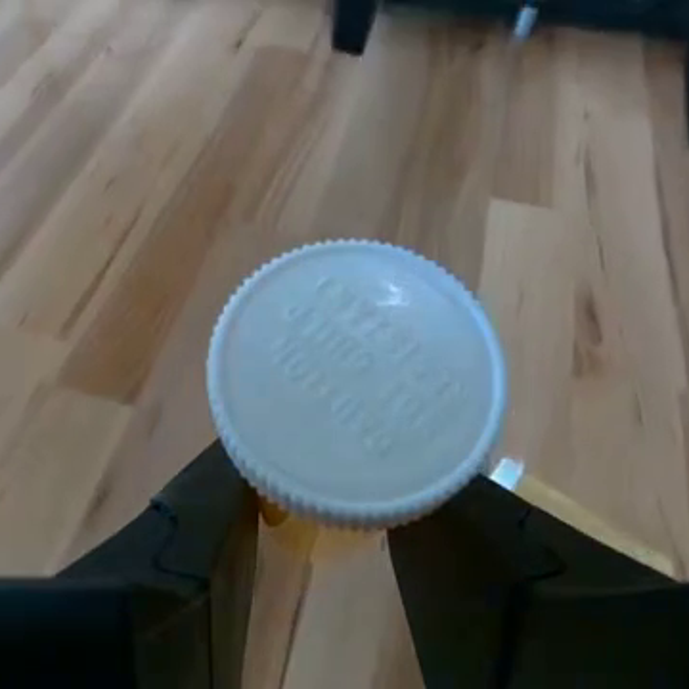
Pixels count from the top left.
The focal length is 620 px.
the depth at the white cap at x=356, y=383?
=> Approx. 66mm.
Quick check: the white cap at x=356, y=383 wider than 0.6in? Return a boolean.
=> True
